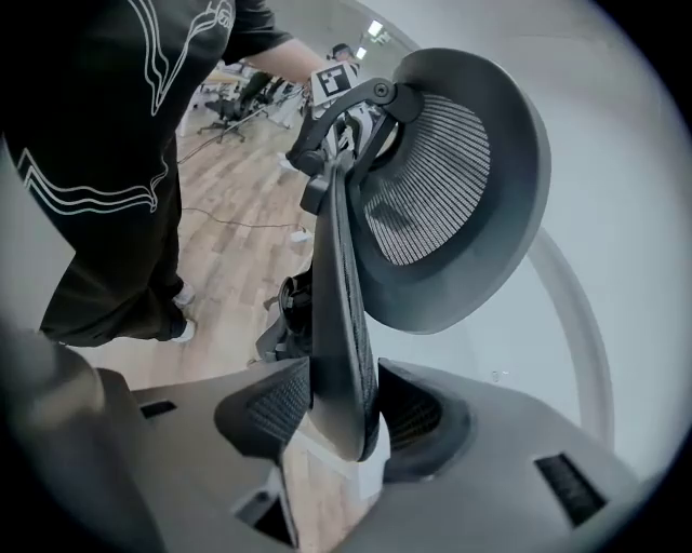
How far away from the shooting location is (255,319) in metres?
0.90

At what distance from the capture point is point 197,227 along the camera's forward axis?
0.88 m

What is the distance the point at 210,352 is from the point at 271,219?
44.29 inches

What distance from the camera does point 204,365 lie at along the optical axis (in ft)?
2.01

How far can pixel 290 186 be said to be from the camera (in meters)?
1.71

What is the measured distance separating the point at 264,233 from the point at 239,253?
0.28 metres

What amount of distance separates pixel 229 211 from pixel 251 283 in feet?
2.20

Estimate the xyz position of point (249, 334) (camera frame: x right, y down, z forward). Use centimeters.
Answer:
(-56.2, 33.0, 83.6)

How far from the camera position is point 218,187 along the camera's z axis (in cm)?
112.6

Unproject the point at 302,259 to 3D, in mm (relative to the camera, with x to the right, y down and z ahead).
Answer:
(-367, -147, 1325)

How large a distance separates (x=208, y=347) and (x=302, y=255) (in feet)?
3.10

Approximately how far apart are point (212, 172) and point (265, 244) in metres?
1.01

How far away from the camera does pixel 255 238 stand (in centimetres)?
114.7

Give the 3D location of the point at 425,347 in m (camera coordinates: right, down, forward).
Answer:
(0.555, 0.492, 1.029)

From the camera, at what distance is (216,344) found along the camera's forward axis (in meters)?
0.70

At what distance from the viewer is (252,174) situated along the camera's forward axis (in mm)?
1444

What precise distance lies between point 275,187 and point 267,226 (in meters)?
0.62

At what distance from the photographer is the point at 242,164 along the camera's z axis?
1427 mm

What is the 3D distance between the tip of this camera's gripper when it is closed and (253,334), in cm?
95.7
